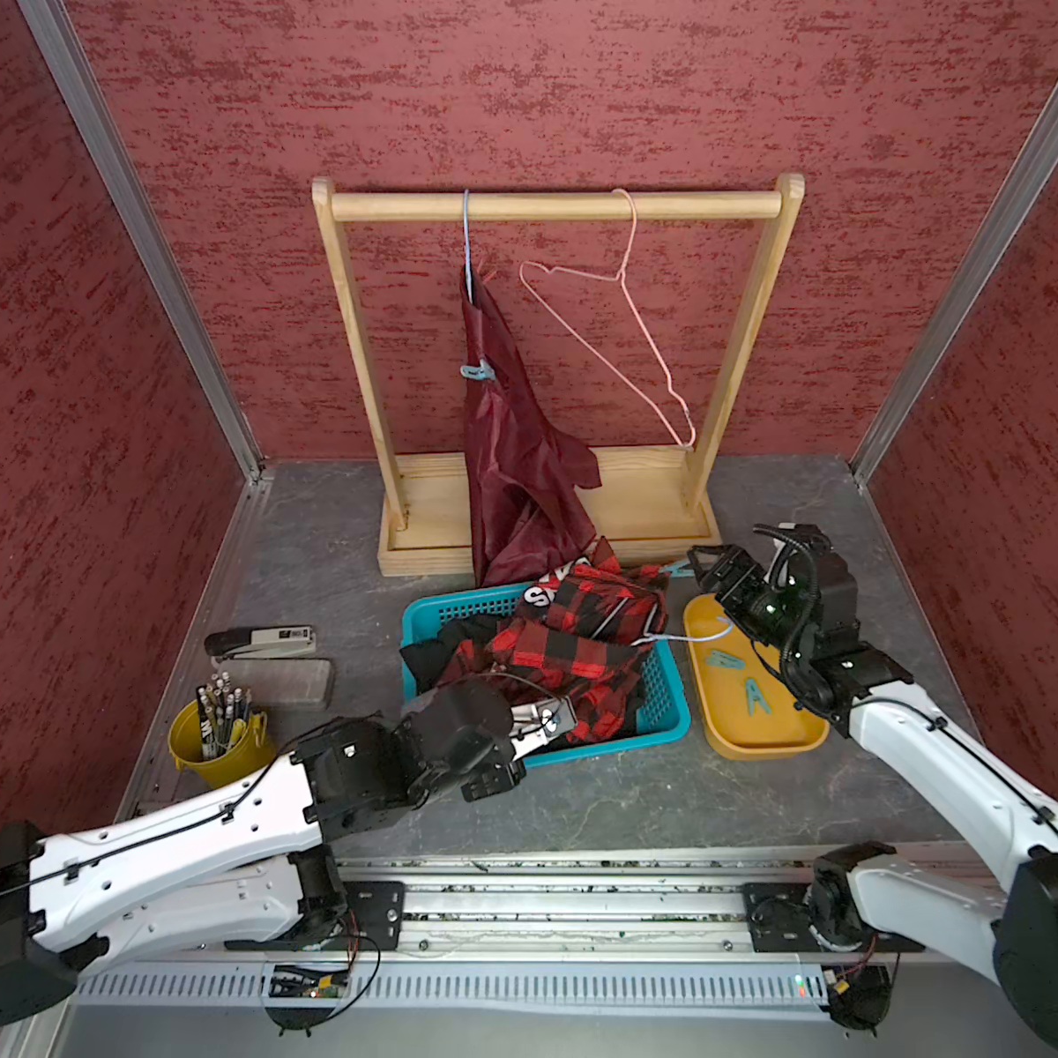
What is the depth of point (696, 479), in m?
1.068
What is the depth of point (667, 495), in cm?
118.5
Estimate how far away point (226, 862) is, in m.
0.468
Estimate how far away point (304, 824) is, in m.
0.475
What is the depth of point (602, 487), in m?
1.181
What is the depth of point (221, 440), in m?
1.176
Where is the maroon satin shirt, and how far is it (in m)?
(526, 518), 0.957 m
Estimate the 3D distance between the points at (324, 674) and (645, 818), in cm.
48.7
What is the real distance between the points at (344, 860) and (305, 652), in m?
0.297
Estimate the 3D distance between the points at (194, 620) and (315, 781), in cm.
68.0
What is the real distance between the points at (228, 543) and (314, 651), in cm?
33.8
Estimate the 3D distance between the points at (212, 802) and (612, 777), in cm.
54.2
